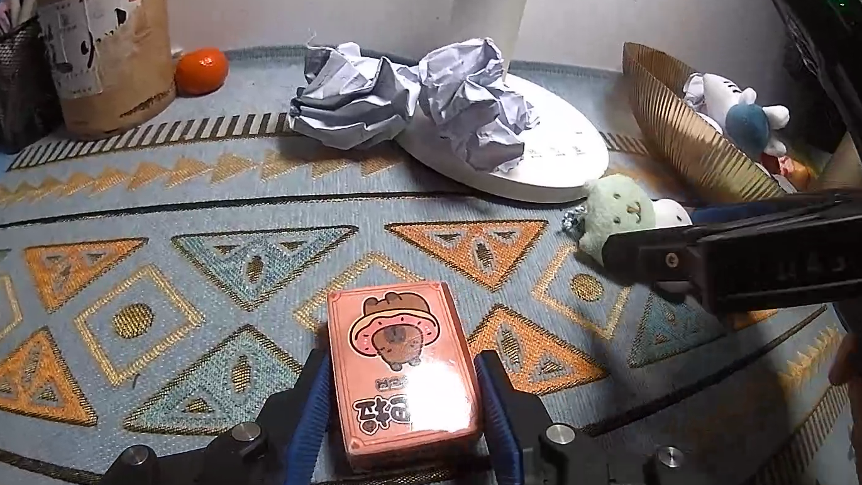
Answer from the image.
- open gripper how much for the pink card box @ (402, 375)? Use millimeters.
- Around 41 millimeters, I'd say.
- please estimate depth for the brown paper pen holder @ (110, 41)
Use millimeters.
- That's 155 millimeters.
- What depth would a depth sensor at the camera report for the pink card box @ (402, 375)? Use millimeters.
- It's about 109 millimeters away.
